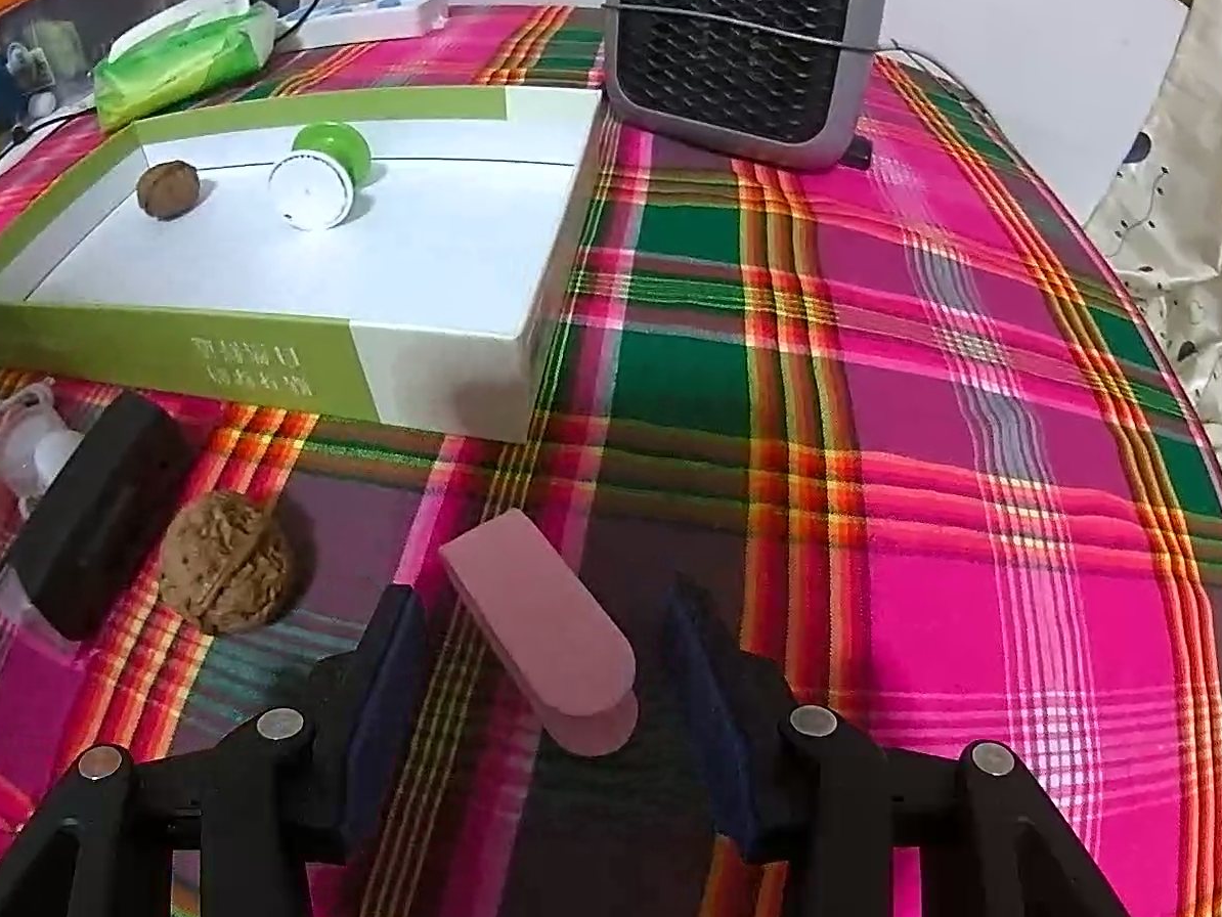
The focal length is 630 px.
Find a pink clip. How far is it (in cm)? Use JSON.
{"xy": [544, 643], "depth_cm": 10.2}
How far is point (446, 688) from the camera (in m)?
0.118
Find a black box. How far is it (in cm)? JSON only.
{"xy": [99, 510], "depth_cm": 11.8}
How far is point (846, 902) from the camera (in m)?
0.044
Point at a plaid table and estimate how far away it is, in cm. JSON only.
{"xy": [903, 372], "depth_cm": 16.8}
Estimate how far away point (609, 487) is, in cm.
14.6
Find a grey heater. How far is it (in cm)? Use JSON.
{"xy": [749, 18], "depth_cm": 19.4}
